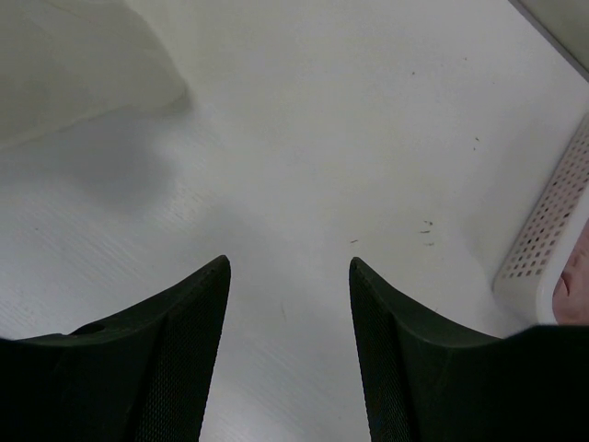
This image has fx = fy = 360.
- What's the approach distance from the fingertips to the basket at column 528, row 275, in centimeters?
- 9.4 centimeters.
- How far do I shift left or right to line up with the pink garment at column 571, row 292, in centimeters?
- 24.5 centimeters to the right.
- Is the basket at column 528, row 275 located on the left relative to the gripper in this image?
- No.
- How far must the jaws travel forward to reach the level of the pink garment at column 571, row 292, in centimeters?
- 7.5 centimeters.
